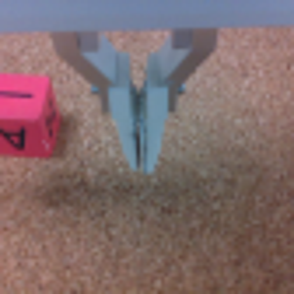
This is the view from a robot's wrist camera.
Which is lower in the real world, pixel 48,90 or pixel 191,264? Pixel 191,264.
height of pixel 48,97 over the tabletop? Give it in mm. 29 millimetres.
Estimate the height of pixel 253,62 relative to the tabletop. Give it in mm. 0 millimetres.
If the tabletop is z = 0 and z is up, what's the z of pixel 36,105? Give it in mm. 35 millimetres.
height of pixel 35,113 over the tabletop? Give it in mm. 35 millimetres.
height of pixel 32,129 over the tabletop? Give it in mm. 26 millimetres.
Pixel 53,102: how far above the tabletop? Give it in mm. 20 millimetres.
